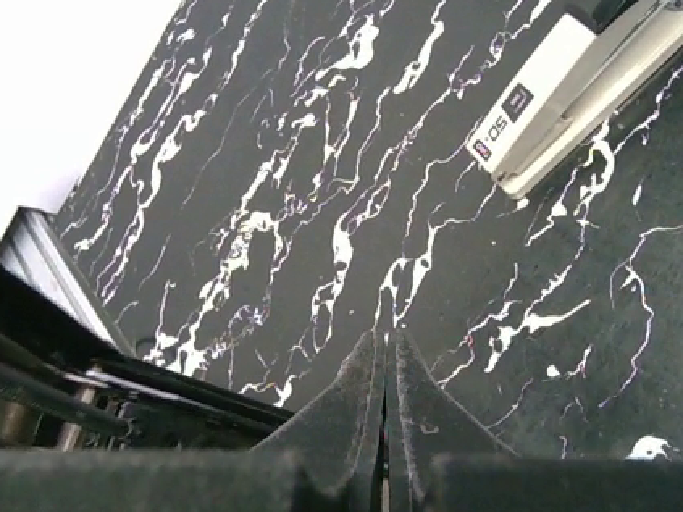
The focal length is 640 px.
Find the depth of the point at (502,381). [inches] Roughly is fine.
13 in
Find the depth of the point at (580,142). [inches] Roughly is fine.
13 in
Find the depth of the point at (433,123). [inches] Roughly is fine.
15 in
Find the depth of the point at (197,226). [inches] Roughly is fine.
20 in
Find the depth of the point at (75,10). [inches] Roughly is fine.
23 in
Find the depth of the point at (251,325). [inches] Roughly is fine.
17 in
